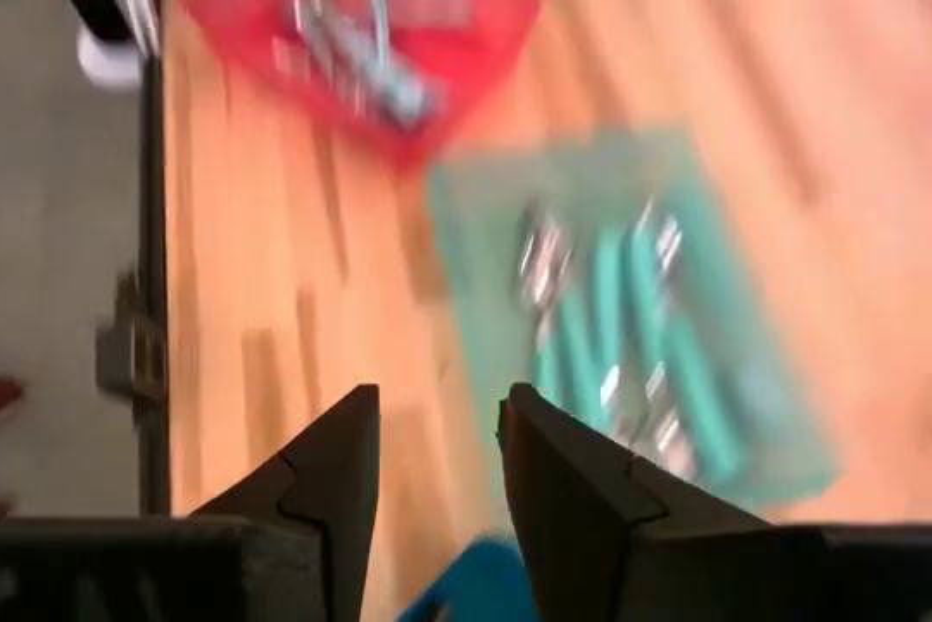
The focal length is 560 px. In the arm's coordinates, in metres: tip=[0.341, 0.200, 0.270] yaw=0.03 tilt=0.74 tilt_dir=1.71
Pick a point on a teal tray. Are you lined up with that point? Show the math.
Teal tray: at (592, 178)
Going straight down, the gripper lands at: (448, 496)
Offset right in the image ≈ 0.125 m
Offset up in the image ≈ 0.242 m
Image right, in the arm's axes = (cos(yaw), sin(yaw)) = (cos(0.03), sin(0.03)) = (1.000, 0.030)
Image up, in the arm's axes = (-sin(yaw), cos(yaw)) = (-0.030, 1.000)
Move = offset right * image right + offset up * image up = 0.125 * (1.000, 0.030) + 0.242 * (-0.030, 1.000) = (0.118, 0.246) m
Goal = tip + move = (0.341, 0.200) + (0.118, 0.246) = (0.459, 0.446) m
Distance to move = sqrt(0.118^2 + 0.246^2) = 0.273 m
Lined up (within 0.02 m)? 0.273 >= 0.02, so no
